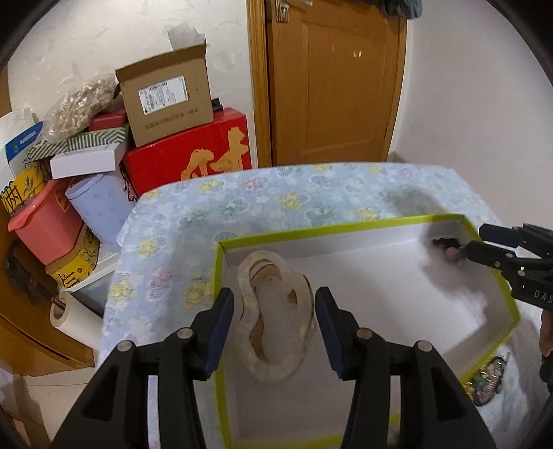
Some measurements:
So how far away from us is the pendant at pixel [449, 250] in this picture? Report lengths in cm. Roughly is fine. 17
Given the wooden door at pixel [332, 79] and point [408, 315], return the one farther from the camera. wooden door at pixel [332, 79]
From the viewpoint of this shot, is point [214, 320] under 3 centimeters away? no
Distance of point [397, 159] from the lens? Report lengths in cm. Roughly is fine. 122
From where this photo was taken, how far away is point [451, 257]? Report lengths in cm. Roughly is fine. 17
Which one's further back, point [359, 284] or point [226, 377]? point [359, 284]
distance camera point [291, 415]
Report lengths in cm. Roughly is fine. 10
How far are the wooden door at pixel [332, 79] and the pendant at pixel [449, 250] from each other? Report lengths in cm. Roughly is fine. 86
